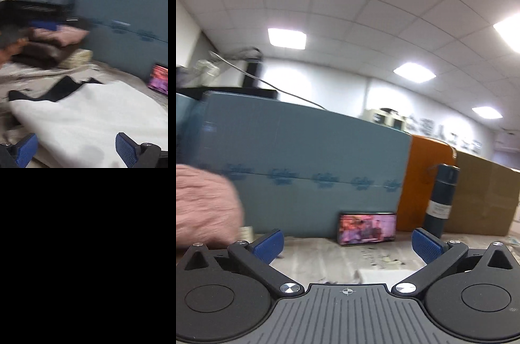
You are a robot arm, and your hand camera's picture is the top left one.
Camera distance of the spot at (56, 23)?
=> About 21.2cm.
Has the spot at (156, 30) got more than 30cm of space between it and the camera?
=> Yes.
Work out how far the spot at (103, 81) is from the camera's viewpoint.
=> About 45.4cm.
